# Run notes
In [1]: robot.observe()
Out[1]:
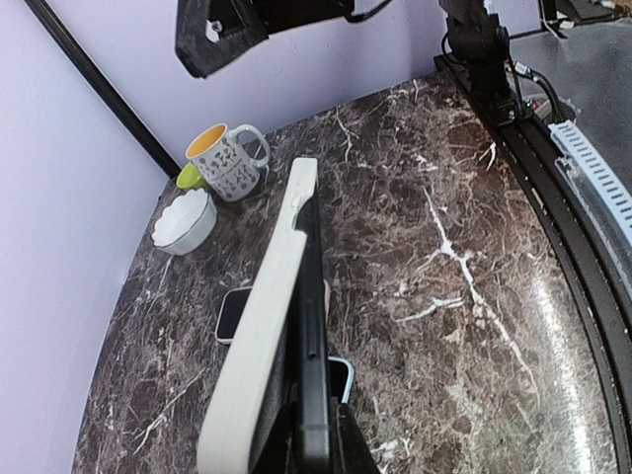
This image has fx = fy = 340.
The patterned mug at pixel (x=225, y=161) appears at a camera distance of 53.7 cm.
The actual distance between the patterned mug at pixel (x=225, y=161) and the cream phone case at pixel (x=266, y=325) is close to 49.3 cm.
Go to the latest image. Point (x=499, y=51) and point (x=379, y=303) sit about 37.9 cm from each other.
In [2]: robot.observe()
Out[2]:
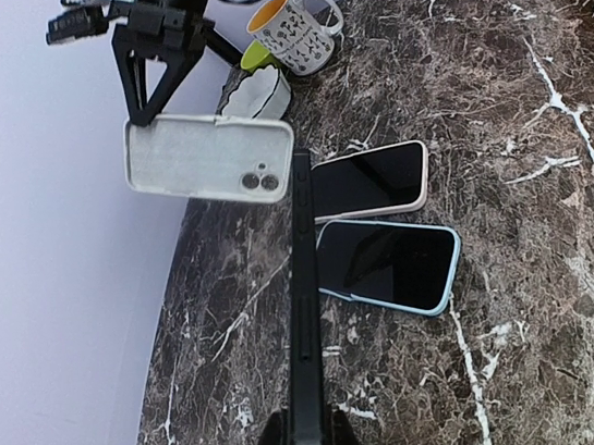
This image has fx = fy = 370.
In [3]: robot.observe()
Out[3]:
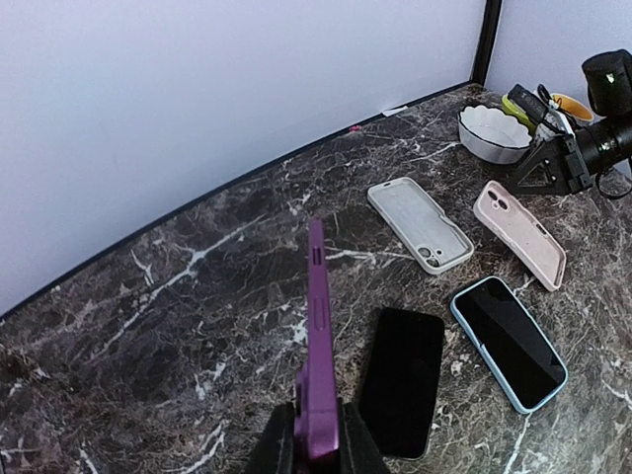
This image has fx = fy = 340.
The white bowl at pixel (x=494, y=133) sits 51.8 cm from the camera.
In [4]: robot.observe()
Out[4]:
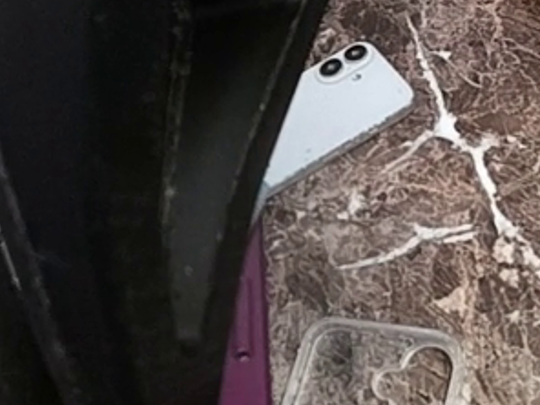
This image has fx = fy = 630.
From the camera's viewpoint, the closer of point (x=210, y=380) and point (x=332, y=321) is point (x=210, y=380).
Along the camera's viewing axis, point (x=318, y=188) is 34.7 cm out.
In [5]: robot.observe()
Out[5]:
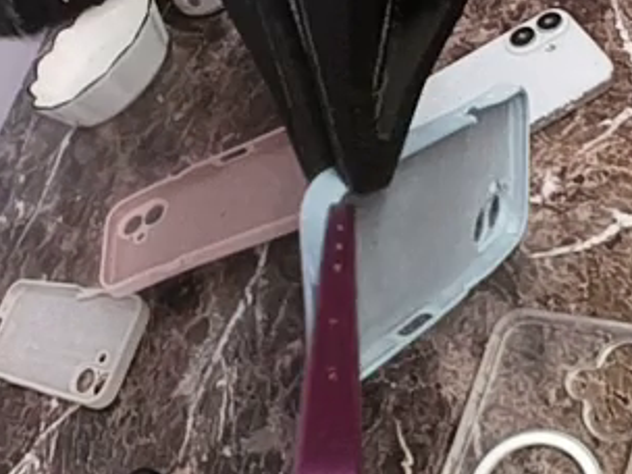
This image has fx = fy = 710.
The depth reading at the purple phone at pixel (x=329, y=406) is 8.2 cm.
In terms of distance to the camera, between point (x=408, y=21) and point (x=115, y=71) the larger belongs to point (x=115, y=71).
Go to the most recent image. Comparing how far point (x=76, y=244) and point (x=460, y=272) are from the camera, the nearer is point (x=460, y=272).
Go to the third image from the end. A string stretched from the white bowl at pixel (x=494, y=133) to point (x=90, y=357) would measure 68.7 cm.
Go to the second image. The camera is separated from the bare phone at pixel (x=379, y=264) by 32.6 cm.
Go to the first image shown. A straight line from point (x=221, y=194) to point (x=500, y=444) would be 54.7 cm long.
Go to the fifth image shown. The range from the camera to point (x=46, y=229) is 53.5 cm.
